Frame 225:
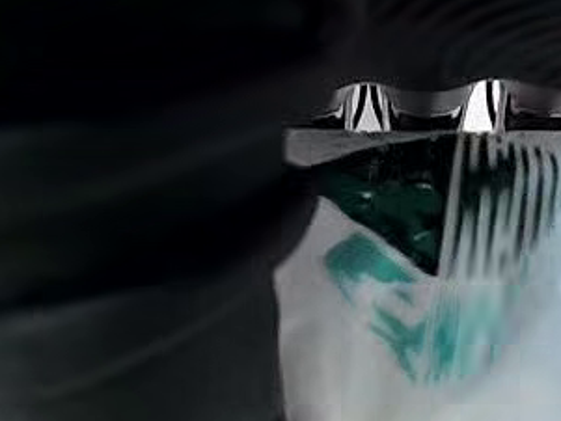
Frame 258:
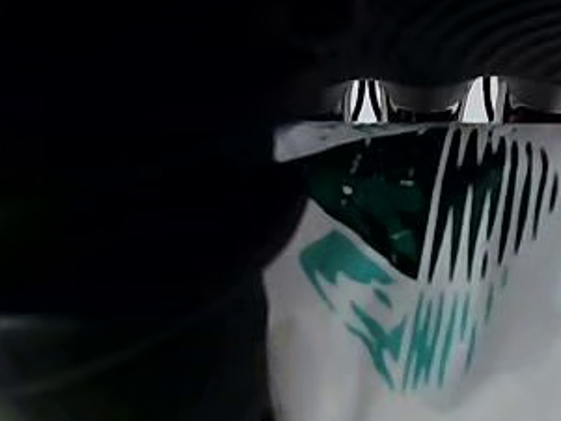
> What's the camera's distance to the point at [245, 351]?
66 millimeters
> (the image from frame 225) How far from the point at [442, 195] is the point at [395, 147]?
11 millimeters
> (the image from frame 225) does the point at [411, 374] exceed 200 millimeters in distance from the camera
no
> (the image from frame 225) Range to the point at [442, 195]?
72 millimeters
